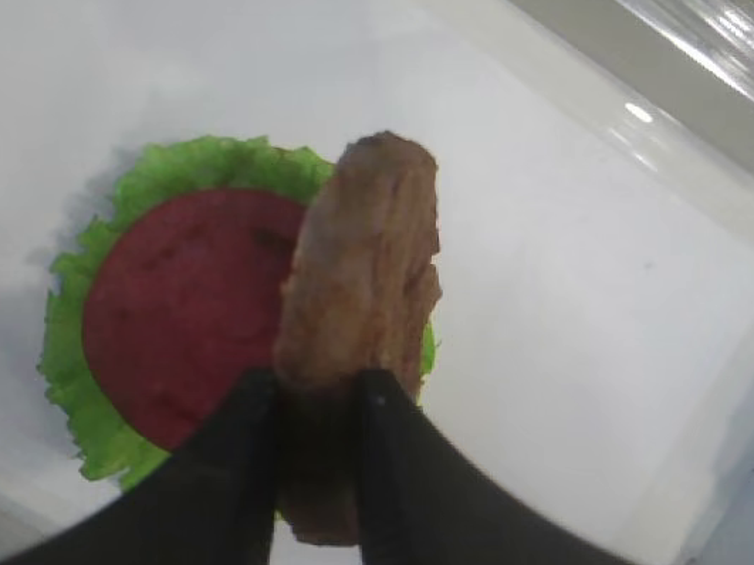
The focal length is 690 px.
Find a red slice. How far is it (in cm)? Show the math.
Location: (182, 307)
Edges: (153, 442), (209, 191)
Span in the image = √((209 − 153)² + (442 − 191)²) = 257 px
Physical span ≈ 7.8 cm
Distance = focal length × physical span / span in the image = 690 × 7.8 / 257 = 20.9 cm
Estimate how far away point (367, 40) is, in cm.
23.3
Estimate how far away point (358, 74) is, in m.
0.234
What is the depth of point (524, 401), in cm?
24.7
